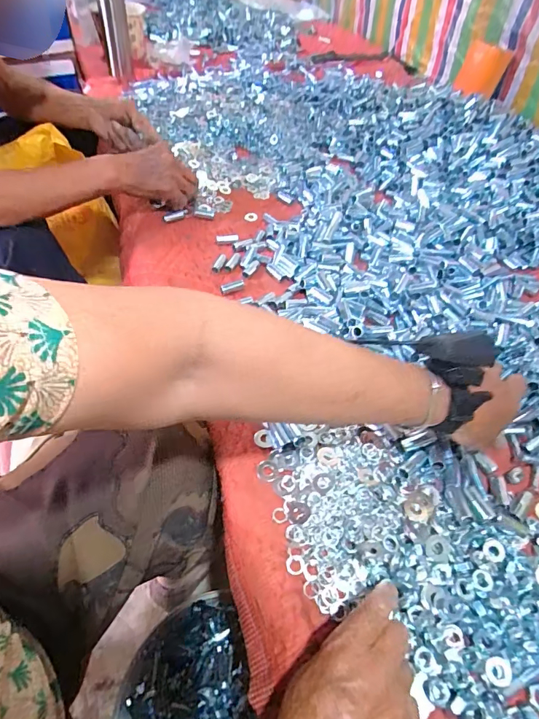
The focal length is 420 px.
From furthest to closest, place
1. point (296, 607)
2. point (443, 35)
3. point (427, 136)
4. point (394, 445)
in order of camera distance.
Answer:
point (443, 35) → point (427, 136) → point (394, 445) → point (296, 607)

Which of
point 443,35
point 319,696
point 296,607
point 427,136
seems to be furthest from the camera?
point 443,35

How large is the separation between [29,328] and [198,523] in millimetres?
323

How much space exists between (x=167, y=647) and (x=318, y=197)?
693 mm

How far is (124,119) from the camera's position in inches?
30.10

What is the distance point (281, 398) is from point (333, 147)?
751 mm

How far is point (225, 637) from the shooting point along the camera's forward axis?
0.50m

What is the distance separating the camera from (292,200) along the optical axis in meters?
0.75

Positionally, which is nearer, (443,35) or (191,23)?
(443,35)

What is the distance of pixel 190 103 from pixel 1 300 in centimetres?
93.1

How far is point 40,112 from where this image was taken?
0.81m

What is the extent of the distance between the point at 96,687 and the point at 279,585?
1.804ft

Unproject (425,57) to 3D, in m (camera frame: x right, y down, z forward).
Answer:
(0.440, -0.852, 1.198)

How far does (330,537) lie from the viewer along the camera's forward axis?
367 millimetres

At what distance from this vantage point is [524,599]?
1.111 ft

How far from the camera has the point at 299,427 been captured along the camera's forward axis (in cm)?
44.1

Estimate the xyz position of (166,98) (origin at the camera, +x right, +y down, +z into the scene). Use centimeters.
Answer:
(-23.8, -60.4, 97.9)

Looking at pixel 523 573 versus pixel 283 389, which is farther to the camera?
pixel 523 573

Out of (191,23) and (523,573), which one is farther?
(191,23)

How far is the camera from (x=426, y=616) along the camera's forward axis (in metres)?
0.33

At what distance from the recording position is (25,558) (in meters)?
0.38

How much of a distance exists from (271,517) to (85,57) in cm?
134.8

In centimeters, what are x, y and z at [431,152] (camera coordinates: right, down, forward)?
(31.4, -40.0, 81.9)
